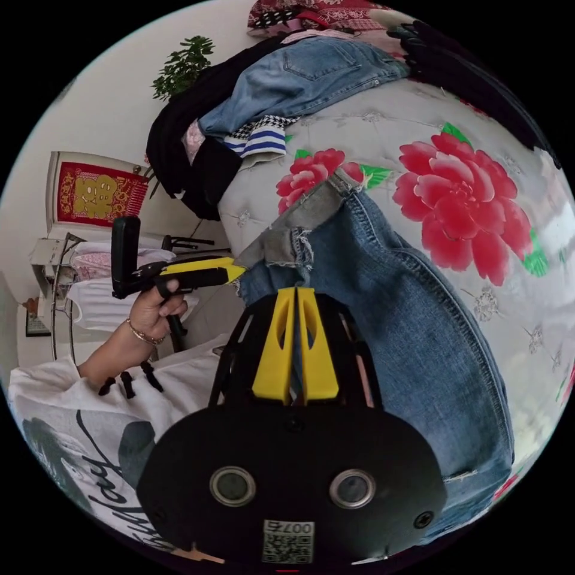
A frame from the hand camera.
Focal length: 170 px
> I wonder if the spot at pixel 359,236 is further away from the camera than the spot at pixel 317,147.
No.
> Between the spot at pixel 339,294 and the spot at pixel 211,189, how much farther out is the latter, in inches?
About 5.5 inches.
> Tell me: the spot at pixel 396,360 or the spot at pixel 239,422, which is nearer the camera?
The spot at pixel 239,422.
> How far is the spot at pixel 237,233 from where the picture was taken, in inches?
About 11.0 inches.
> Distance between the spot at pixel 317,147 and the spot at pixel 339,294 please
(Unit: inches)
About 9.2 inches.
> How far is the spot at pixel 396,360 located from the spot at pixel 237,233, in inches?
About 11.7 inches.
